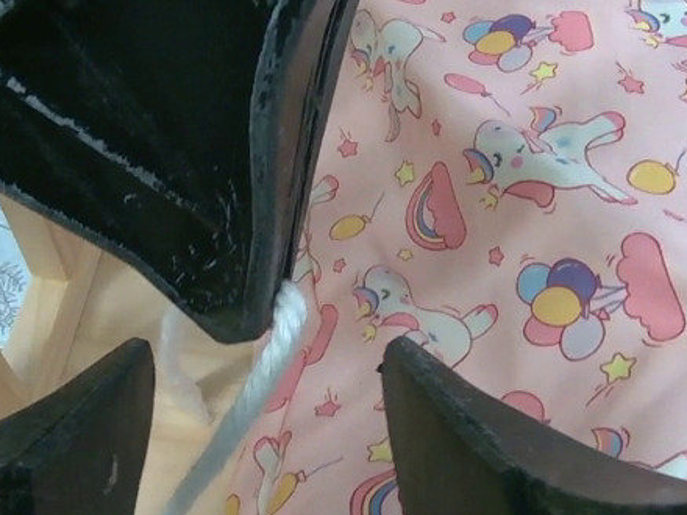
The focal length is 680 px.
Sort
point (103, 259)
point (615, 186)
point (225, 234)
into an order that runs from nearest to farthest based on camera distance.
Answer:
point (225, 234) → point (615, 186) → point (103, 259)

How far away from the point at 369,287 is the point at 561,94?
0.10m

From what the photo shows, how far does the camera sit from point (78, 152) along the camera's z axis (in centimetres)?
10.6

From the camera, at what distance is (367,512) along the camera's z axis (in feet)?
0.58

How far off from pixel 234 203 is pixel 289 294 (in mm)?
27

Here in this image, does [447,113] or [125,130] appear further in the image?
[447,113]

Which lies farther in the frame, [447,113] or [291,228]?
[447,113]

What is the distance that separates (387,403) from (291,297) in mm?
31

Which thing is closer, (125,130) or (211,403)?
(125,130)

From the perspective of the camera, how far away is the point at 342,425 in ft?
0.71

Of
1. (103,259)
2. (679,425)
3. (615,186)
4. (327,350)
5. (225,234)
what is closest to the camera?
(225,234)

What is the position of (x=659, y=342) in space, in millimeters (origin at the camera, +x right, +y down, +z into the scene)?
(85, 23, 193)

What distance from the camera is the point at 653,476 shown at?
78 millimetres

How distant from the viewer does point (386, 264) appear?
0.871 feet

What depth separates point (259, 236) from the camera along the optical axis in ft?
0.37

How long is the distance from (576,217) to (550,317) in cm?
3.2

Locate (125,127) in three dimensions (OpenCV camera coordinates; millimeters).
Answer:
(-34, -20, 101)

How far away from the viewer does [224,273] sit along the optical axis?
0.404 ft

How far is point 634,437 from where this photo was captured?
0.584 feet

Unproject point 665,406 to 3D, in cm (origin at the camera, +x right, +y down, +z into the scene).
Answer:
(8.1, 3.8, 17.9)

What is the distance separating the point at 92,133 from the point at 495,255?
6.53 inches

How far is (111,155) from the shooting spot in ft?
0.34

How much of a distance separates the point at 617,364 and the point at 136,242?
142 mm
